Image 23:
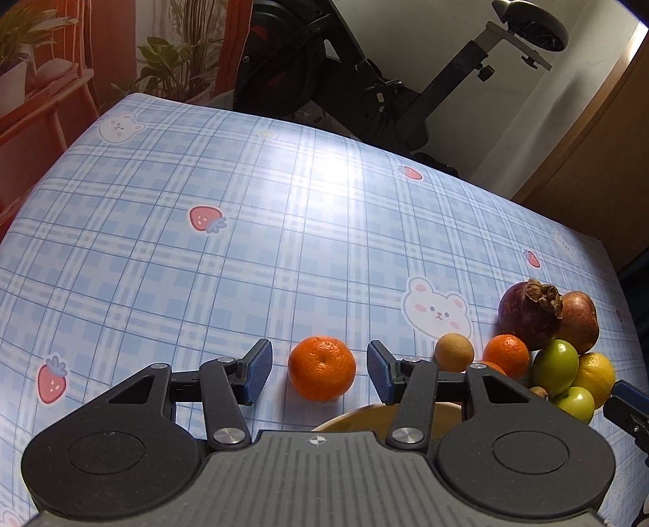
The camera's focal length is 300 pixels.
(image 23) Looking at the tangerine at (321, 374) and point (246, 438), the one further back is the tangerine at (321, 374).
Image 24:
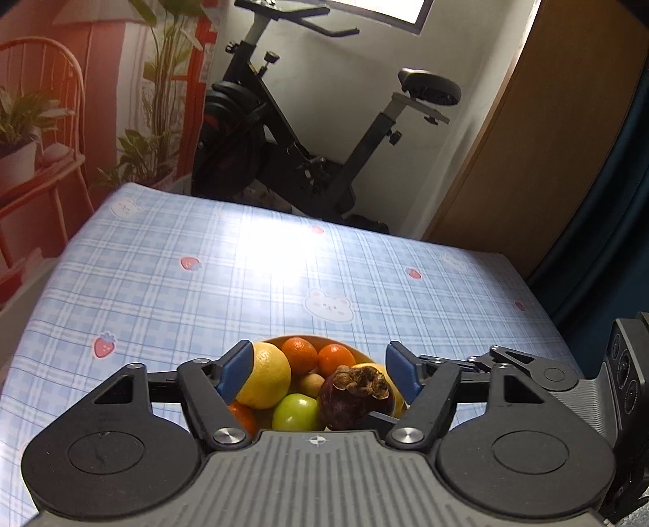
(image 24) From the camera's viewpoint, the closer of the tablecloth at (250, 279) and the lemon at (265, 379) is the lemon.
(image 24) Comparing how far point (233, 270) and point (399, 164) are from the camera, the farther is point (399, 164).
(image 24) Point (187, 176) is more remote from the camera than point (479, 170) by 45 centimeters.
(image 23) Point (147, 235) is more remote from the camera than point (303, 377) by 4 centimeters.
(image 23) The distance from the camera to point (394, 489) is 4 centimeters.
